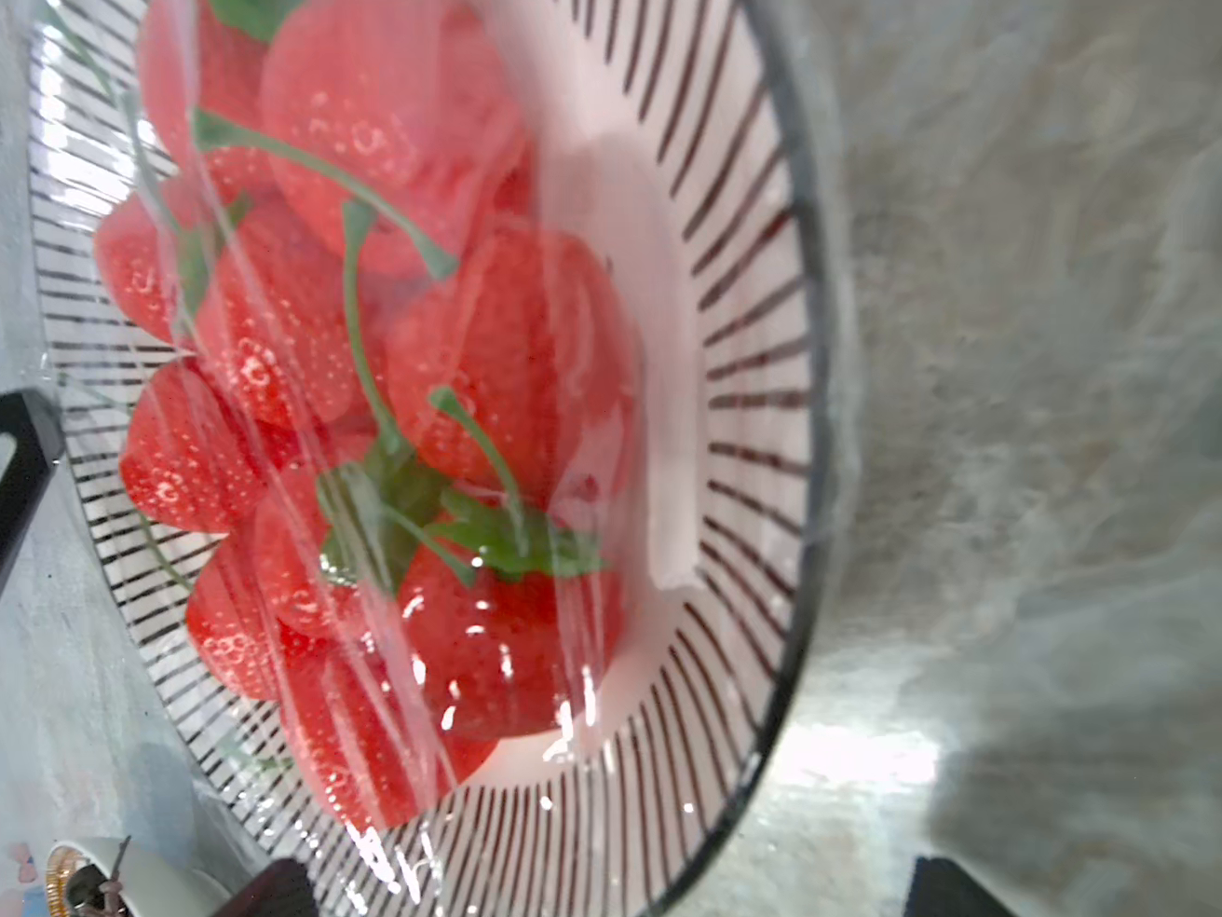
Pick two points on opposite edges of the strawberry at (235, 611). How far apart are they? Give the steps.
Real size: about 3.1 cm
Endpoints: (204, 565), (282, 678)
Size in pixels = sqrt((282 - 204)^2 + (678 - 565)^2) = 137 px
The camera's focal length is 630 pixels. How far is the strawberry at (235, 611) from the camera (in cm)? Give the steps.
Distance from the camera = focal length * real size / size in pixels = 630 * 3.1 / 137 = 14.3 cm
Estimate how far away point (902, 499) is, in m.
0.102
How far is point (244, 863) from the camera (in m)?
0.267
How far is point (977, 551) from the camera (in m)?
0.098
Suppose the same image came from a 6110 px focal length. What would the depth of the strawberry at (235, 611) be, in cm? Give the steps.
Distance from the camera = focal length * real size / size in pixels = 6110 * 3.1 / 137 = 138.3 cm
